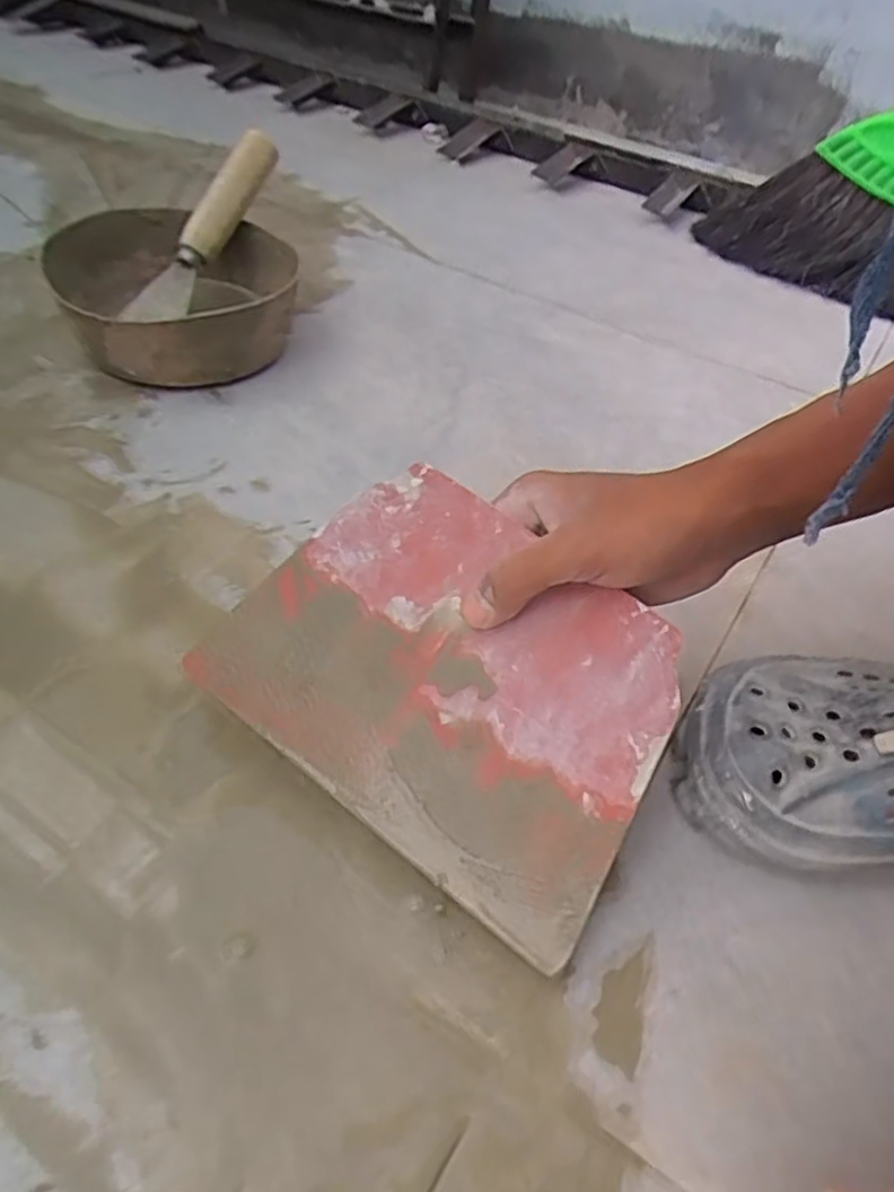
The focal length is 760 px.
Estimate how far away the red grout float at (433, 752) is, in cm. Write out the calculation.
Edges: (238, 603), (596, 899)
Real size ≈ 20.6 cm
Apparent size = √((596 - 238)² + (899 - 603)²) = 465 px
Distance = focal length · real size / apparent size = 760 · 20.6 / 465 = 33.7 cm
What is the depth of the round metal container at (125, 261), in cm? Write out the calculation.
Edges: (43, 274), (298, 274)
Real size ≈ 20.3 cm
Apparent size = 298 - 43 = 255 px
Distance = focal length · real size / apparent size = 760 · 20.3 / 255 = 60.5 cm
